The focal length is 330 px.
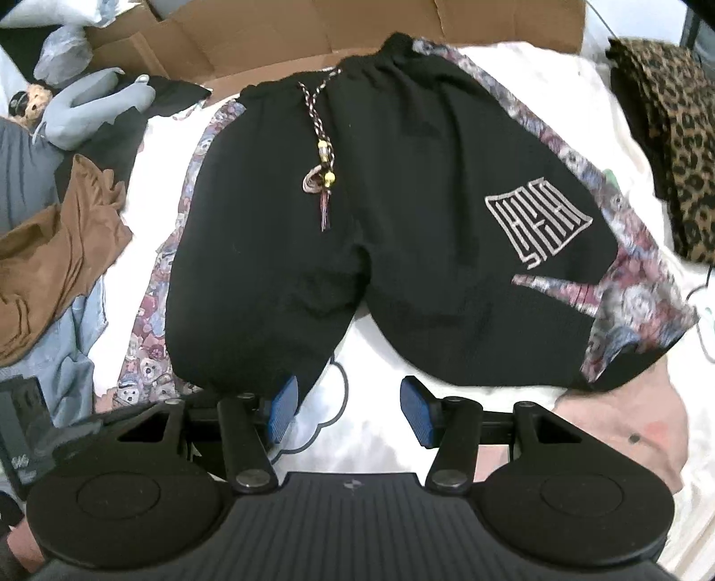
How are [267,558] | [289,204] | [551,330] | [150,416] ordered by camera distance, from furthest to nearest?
[289,204]
[551,330]
[150,416]
[267,558]

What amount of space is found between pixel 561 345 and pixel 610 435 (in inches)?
3.95

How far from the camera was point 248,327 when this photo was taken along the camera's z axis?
1.043 ft

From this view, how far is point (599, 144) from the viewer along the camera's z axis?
269 millimetres

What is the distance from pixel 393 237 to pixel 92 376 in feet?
1.562

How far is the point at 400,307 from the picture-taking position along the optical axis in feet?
0.782

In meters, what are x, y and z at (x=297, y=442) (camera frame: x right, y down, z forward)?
(-0.050, 0.122, 0.270)

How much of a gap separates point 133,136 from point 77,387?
0.435 meters

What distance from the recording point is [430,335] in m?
0.234

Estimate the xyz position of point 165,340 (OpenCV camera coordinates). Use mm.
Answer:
(-228, 46, 350)

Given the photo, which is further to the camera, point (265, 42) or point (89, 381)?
point (265, 42)

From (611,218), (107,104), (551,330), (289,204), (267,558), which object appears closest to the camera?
(267,558)

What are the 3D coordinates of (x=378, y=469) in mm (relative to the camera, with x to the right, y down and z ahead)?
(19, 133, 241)

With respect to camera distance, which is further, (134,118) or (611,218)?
(134,118)

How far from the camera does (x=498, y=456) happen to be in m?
0.217

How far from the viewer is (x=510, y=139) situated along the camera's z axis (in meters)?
0.298

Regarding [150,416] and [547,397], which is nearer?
[150,416]

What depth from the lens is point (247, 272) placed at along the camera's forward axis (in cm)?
33.8

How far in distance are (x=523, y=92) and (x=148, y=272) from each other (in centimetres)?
55.9

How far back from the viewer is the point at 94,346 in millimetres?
397

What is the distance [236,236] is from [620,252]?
397 mm

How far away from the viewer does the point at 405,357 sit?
24.5 cm

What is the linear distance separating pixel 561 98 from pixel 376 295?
354 millimetres
